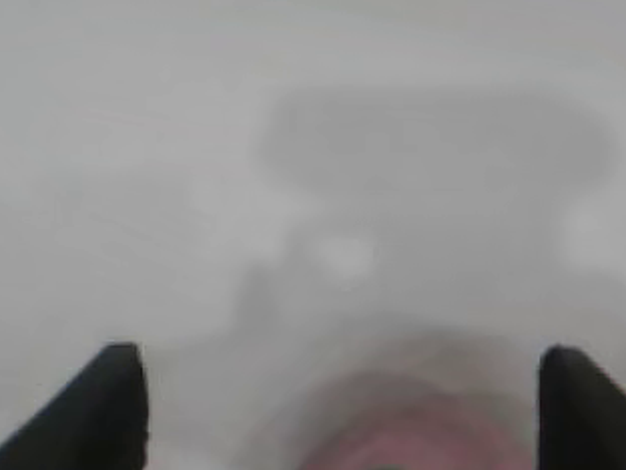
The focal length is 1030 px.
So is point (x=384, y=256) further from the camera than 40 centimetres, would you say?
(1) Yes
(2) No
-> (2) No
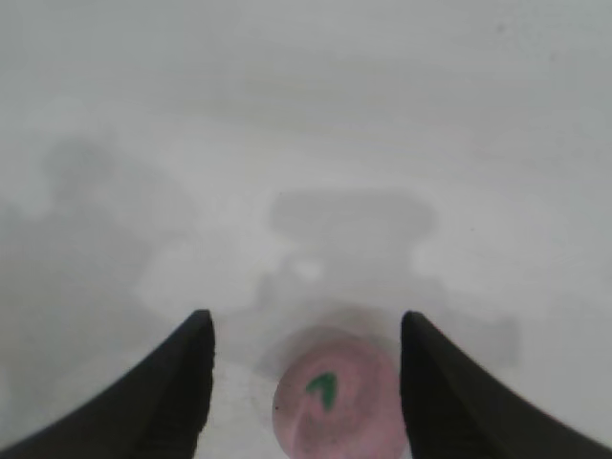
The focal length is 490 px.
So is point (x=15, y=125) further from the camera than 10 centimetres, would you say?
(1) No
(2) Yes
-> (2) Yes
